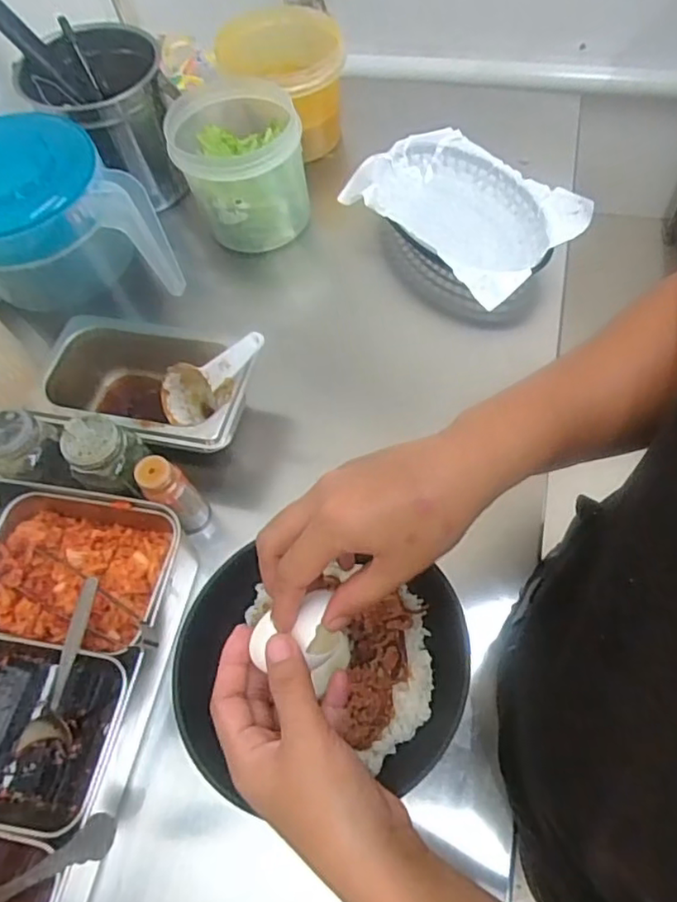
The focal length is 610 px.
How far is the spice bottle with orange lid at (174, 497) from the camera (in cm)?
47.1
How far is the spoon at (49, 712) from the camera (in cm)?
39.9
